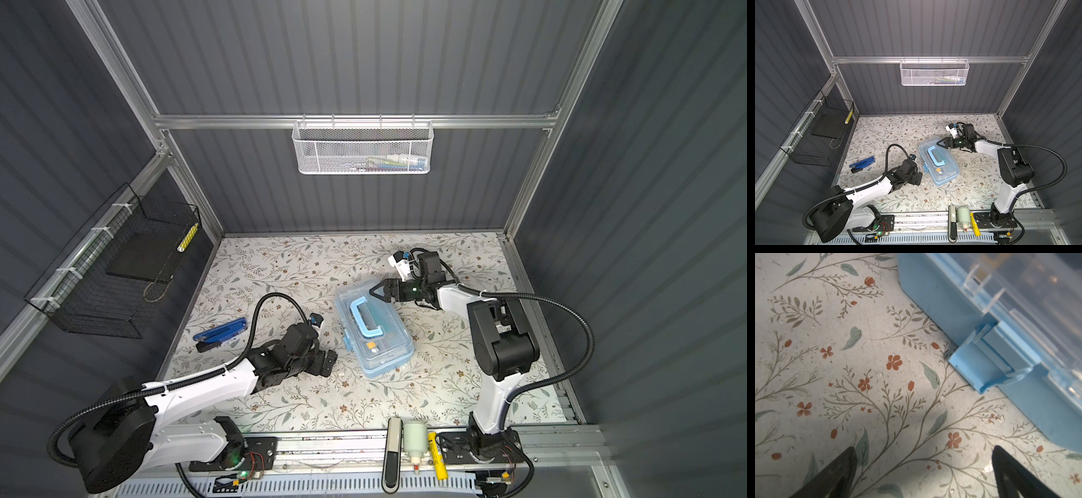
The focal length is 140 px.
<question>Camera-wise, pixel <974, 298> or the tabletop located at <833, 380>, which is closer?</question>
<answer>pixel <974, 298></answer>
<question>Tell me the distance from the viewpoint to pixel <1048, 443>. [cm]</question>
<answer>14.0</answer>
<question>If I drew a straight line from pixel <1074, 409> to the tabletop located at <833, 380>, how long would it be (cm)?</question>
<answer>19.3</answer>
<question>Which is nearest the camera out of pixel <1004, 332> and pixel <842, 357>?</question>
<answer>pixel <1004, 332></answer>
<question>What's the camera depth reading for pixel <774, 320> (cm)?</question>
<answer>14.8</answer>
